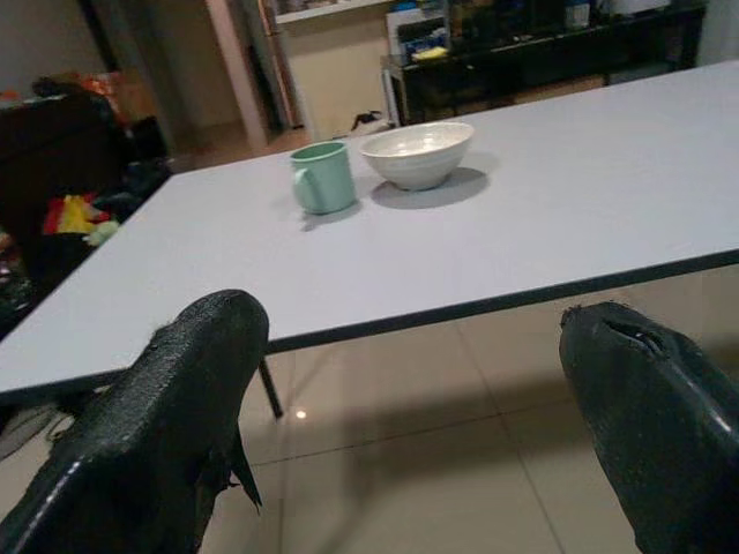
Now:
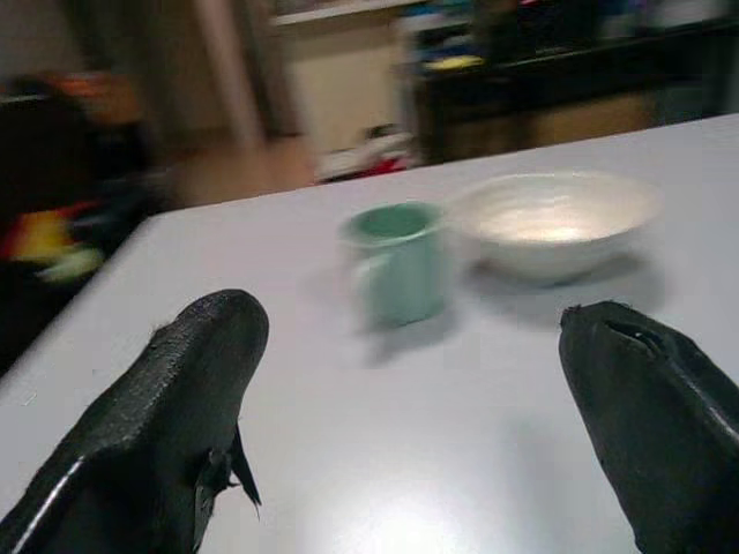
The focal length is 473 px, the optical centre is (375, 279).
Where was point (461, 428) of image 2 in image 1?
[341, 251]
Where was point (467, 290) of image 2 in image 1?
[372, 196]
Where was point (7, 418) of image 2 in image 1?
[85, 273]
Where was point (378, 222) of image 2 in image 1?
[309, 150]
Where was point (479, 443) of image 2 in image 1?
[348, 255]
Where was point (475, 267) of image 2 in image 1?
[382, 184]
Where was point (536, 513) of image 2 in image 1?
[364, 273]
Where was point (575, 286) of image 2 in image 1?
[438, 189]
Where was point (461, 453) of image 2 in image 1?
[337, 259]
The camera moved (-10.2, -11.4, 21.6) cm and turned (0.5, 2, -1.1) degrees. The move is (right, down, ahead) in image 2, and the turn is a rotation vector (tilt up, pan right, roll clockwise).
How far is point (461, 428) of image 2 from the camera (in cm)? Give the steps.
In image 1: (341, 251)
Lens distortion: small
Corrected for the turn = (341, 251) rotated by (-0.5, -2, 1.1) degrees = (325, 254)
Parallax in y = 254 - 428 = -174 px
Pixels from centre = 254 - 279 = -25 px
Depth = (focal length * move down - pixels from centre * move ahead) / parallax = (473 * (-11.4) - (-25) * 21.6) / (-174) = (-5392.2 - (-540)) / (-174) = -4852.2 / (-174) = 27.9 cm
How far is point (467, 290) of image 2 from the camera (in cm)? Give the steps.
In image 1: (372, 196)
Lens distortion: small
Corrected for the turn = (372, 196) rotated by (-0.5, -2, 1.1) degrees = (357, 200)
Parallax in x = 357 - 467 = -110 px
Pixels from centre = 357 - 375 = -18 px
Depth = (focal length * move right - pixels from centre * move ahead) / parallax = (473 * (-10.2) - (-18) * 21.6) / (-110) = (-4824.6 - (-388.8)) / (-110) = -4435.8 / (-110) = 40.3 cm
